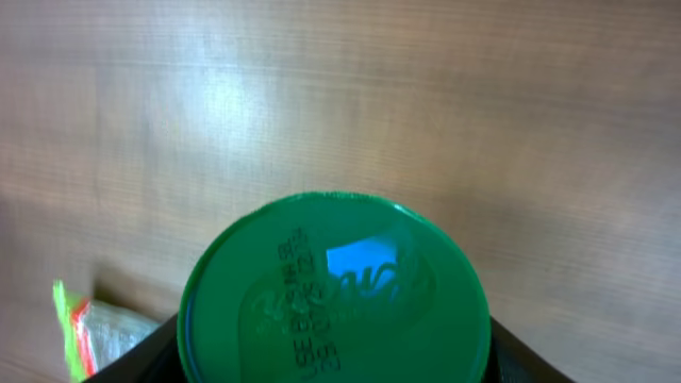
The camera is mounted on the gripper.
When the jar at (335, 287) and the spot at (95, 269) are compared by camera distance, the farther is the spot at (95, 269).
Measured in 3D, the distance from the spot at (30, 164) to the jar at (335, 287) is 28.6 centimetres.
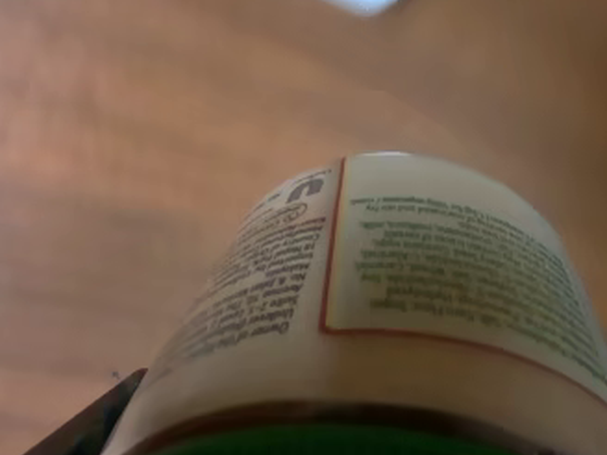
When the spot at (10, 239) and the spot at (489, 381) are compared by camera distance, the farther is the spot at (10, 239).
Measured in 3D, the distance from the bottle at (404, 298) to the spot at (489, 381) is 1.4 centimetres.
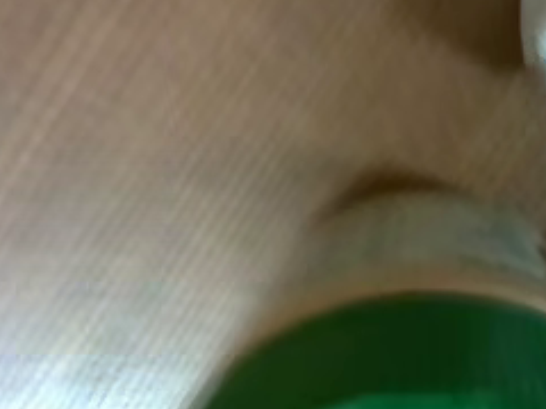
When the spot at (123, 401) and the spot at (401, 323) are compared by camera distance, the farther is the spot at (123, 401).
Measured in 3D, the distance from the spot at (123, 401) to the spot at (401, 55) is 9.3 centimetres.
